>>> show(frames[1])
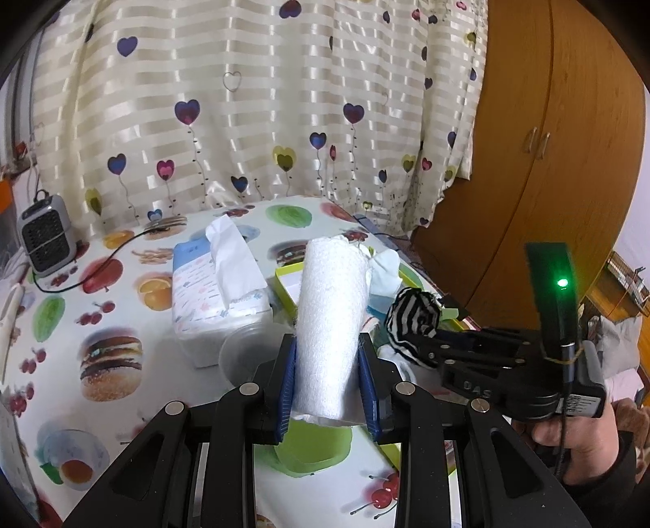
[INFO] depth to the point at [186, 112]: 418 mm.
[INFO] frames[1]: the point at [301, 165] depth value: 632 mm.
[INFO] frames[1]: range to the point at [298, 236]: 419 mm.
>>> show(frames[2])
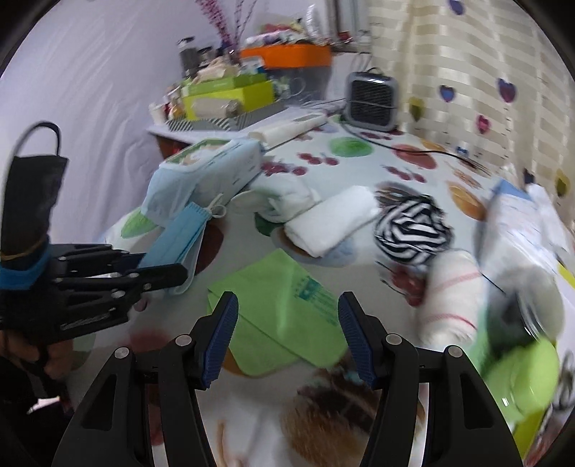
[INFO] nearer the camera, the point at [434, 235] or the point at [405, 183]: The point at [434, 235].
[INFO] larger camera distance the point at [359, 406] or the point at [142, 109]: The point at [142, 109].
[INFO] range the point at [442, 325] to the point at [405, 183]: 221 mm.
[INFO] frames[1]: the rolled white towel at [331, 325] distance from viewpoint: 107 mm.
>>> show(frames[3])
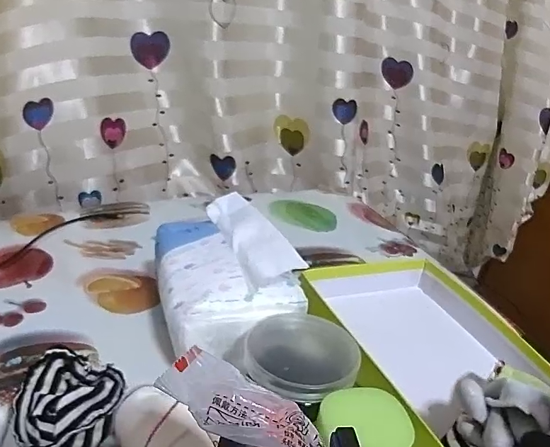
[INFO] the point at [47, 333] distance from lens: 313 mm.
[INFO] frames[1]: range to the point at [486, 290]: 862 mm.
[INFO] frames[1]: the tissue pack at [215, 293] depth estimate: 197 mm.
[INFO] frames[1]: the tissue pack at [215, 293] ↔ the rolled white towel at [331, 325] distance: 131 mm.
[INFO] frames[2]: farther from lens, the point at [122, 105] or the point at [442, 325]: The point at [122, 105].
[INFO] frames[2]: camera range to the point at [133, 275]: 123 mm.
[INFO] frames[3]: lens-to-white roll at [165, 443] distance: 188 mm.
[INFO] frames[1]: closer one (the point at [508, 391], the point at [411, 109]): The point at [508, 391].
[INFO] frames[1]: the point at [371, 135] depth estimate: 679 mm.
